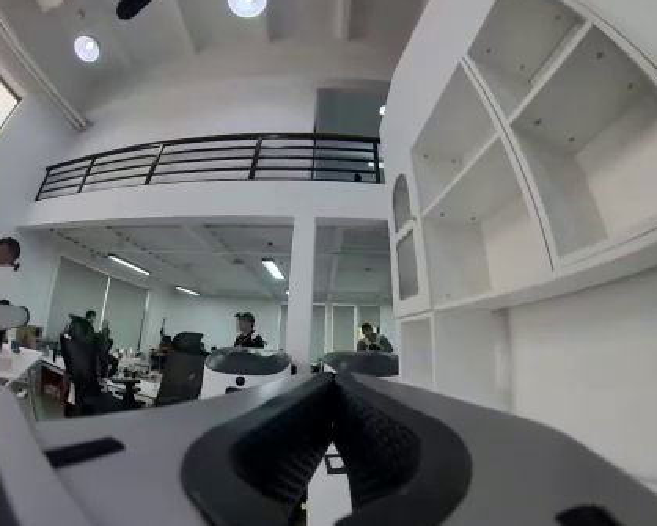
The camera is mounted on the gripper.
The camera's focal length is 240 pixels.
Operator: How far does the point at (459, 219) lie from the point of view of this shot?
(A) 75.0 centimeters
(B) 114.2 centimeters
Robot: A
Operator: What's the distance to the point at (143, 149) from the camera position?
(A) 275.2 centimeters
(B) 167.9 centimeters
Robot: A
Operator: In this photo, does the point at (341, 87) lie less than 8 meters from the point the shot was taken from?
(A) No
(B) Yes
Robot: B
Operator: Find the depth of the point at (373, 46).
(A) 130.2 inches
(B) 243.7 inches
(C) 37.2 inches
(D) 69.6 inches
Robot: A
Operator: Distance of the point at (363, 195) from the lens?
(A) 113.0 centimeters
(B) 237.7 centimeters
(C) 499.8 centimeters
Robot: B
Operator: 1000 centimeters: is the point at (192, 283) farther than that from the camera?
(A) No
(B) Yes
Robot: A
